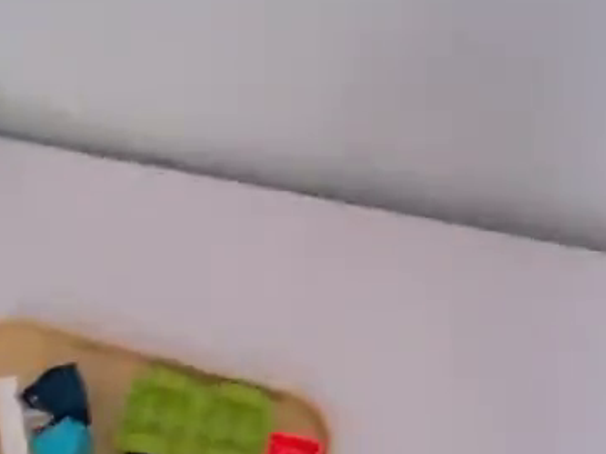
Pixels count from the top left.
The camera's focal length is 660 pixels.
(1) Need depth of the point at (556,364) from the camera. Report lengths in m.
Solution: 0.452m
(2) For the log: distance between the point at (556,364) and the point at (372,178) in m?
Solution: 0.193m
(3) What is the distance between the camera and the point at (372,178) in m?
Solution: 0.536m
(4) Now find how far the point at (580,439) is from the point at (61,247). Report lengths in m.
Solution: 0.395m
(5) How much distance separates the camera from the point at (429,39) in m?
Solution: 0.427m
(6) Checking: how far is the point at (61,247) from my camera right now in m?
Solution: 0.508m
